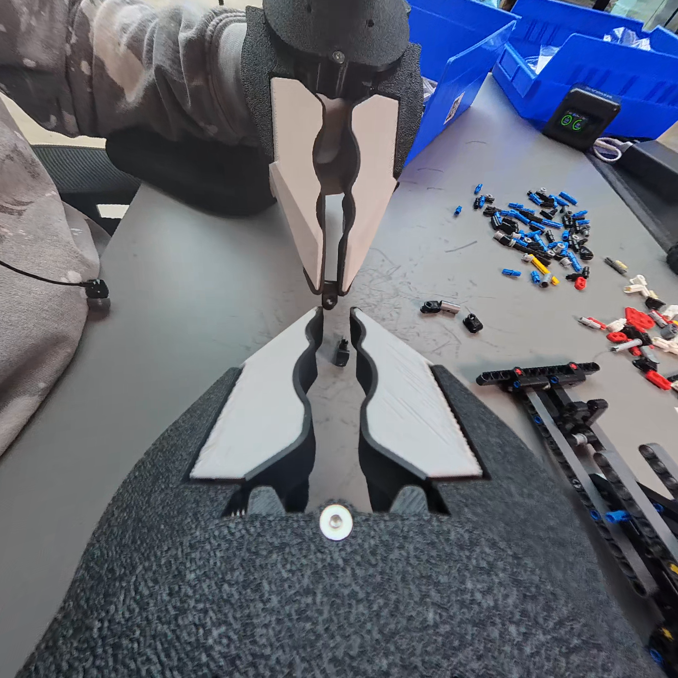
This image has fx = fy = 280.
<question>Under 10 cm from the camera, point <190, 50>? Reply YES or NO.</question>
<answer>NO</answer>
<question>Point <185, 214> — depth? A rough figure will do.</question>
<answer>26 cm</answer>
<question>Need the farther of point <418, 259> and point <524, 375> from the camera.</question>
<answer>Point <418, 259></answer>
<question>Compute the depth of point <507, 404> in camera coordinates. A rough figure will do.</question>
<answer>21 cm</answer>
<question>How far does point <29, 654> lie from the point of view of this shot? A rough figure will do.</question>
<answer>12 cm</answer>
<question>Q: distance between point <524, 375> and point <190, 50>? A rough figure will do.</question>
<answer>34 cm</answer>
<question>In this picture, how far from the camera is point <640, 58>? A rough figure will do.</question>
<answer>41 cm</answer>
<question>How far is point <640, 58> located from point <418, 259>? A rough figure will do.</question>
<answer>50 cm</answer>
